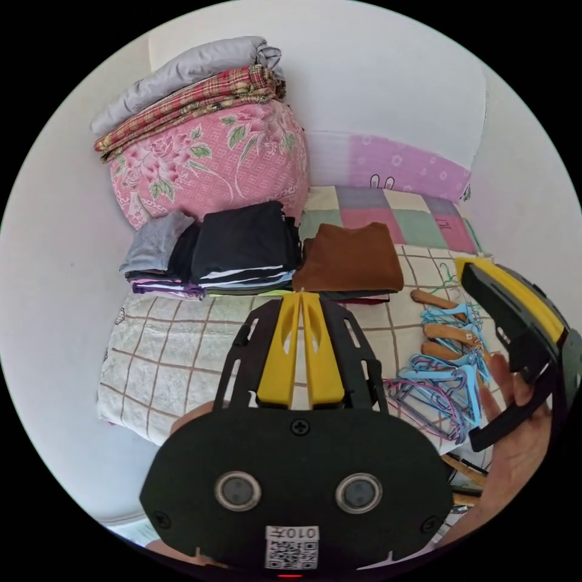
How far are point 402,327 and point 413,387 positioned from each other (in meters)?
0.265

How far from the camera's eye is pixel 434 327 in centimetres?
57.7

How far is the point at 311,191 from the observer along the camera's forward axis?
1.208 metres

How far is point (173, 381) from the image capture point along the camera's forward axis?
592 mm

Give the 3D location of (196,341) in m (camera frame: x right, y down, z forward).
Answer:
(-0.456, 0.207, 0.692)

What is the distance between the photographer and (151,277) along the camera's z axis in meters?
0.610

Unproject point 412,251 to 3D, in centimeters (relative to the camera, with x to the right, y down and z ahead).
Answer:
(71.9, -27.3, 86.8)

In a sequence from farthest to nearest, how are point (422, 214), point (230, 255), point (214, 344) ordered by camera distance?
point (422, 214) > point (214, 344) > point (230, 255)

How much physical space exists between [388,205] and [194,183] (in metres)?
1.290

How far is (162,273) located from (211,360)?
43.7 centimetres

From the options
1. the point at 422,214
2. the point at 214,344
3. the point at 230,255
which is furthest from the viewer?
the point at 422,214

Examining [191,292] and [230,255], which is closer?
[230,255]

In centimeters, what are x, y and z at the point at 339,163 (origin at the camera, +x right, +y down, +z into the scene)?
(35.5, -104.6, 106.7)

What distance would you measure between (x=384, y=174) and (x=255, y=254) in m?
1.349

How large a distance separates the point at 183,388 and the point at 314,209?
50.85 inches

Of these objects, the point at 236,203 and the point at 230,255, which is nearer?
the point at 230,255

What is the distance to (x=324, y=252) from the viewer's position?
65.0 centimetres

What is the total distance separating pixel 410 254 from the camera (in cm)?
85.8

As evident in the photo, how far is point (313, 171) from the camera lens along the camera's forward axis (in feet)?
3.786

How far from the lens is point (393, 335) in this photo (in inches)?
25.14

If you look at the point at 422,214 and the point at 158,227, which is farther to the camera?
the point at 422,214

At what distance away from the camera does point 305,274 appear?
623 millimetres

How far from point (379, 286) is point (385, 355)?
279 millimetres
